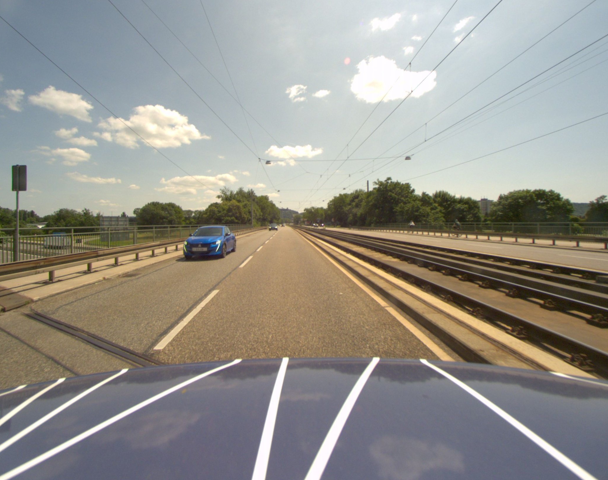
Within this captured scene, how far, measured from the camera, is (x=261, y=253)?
14023 mm

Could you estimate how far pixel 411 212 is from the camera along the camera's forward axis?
52.8 meters

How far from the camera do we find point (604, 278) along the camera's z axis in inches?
302

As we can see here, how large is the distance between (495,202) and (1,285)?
98204 mm

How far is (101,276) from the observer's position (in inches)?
315

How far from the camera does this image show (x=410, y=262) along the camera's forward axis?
1126 centimetres

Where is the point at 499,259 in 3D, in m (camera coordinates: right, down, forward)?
(8.04, 0.77, 11.79)

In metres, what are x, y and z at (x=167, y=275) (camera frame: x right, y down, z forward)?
(-4.56, 1.18, 8.68)

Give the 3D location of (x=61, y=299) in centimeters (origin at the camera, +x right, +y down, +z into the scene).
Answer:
(-557, 135, 583)

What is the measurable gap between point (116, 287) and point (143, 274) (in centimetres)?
202

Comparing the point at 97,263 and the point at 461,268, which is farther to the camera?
the point at 461,268

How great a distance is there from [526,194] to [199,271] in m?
89.1

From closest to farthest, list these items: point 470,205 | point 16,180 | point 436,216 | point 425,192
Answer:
point 16,180, point 436,216, point 425,192, point 470,205

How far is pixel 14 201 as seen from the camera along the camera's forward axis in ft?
27.6

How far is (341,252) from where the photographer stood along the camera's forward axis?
1388cm

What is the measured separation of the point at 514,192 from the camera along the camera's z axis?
3080 inches

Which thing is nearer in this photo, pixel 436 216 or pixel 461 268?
pixel 461 268

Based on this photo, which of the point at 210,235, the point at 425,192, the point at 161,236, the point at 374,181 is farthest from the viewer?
the point at 374,181

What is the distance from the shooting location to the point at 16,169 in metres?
8.40

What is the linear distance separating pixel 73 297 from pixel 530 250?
74.5ft

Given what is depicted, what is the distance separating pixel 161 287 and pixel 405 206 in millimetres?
52849

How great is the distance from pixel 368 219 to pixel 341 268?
195 feet

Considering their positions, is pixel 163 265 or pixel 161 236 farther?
pixel 161 236
